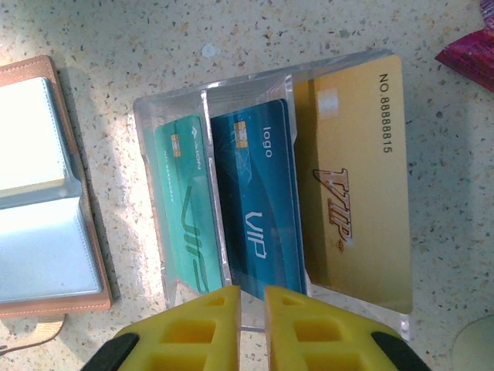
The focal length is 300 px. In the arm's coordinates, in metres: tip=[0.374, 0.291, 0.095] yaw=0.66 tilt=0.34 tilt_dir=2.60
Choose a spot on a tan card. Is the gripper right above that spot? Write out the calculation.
Tan card: pixel (350, 151)
Spot straight below the gripper: (262, 258)
Offset right in the image ≈ 0.032 m
Offset up in the image ≈ 0.045 m
Image right, in the arm's axes = (cos(yaw), sin(yaw)) = (cos(0.66), sin(0.66)) = (0.790, 0.613)
Image up, in the arm's axes = (-sin(yaw), cos(yaw)) = (-0.613, 0.790)
Move = offset right × image right + offset up × image up = 0.032 × (0.790, 0.613) + 0.045 × (-0.613, 0.790) = (-0.002, 0.055) m
New position = tip + move = (0.374, 0.291) + (-0.002, 0.055) = (0.372, 0.346) m
Distance to move = √((-0.002)² + 0.055²) = 0.055 m
Lined up (within 0.02 m)? 0.055 ≥ 0.02, so no
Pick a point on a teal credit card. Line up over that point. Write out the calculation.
Teal credit card: pixel (181, 152)
Spot straight below the gripper: (262, 258)
Offset right in the image ≈ -0.040 m
Offset up in the image ≈ 0.044 m
Image right, in the arm's axes = (cos(yaw), sin(yaw)) = (cos(0.66), sin(0.66)) = (0.790, 0.613)
Image up, in the arm's axes = (-sin(yaw), cos(yaw)) = (-0.613, 0.790)
Move = offset right × image right + offset up × image up = -0.040 × (0.790, 0.613) + 0.044 × (-0.613, 0.790) = (-0.059, 0.010) m
New position = tip + move = (0.374, 0.291) + (-0.059, 0.010) = (0.315, 0.301) m
Distance to move = √((-0.059)² + 0.010²) = 0.060 m
Already lined up (within 0.02 m)? 0.060 ≥ 0.02, so no
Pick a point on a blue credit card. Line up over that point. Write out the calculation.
Blue credit card: pixel (255, 161)
Spot straight below the gripper: (262, 258)
Offset right in the image ≈ -0.004 m
Offset up in the image ≈ 0.041 m
Image right, in the arm's axes = (cos(yaw), sin(yaw)) = (cos(0.66), sin(0.66)) = (0.790, 0.613)
Image up, in the arm's axes = (-sin(yaw), cos(yaw)) = (-0.613, 0.790)
Move = offset right × image right + offset up × image up = -0.004 × (0.790, 0.613) + 0.041 × (-0.613, 0.790) = (-0.028, 0.030) m
New position = tip + move = (0.374, 0.291) + (-0.028, 0.030) = (0.346, 0.321) m
Distance to move = √((-0.028)² + 0.030²) = 0.041 m
Already lined up (within 0.02 m)? 0.041 ≥ 0.02, so no
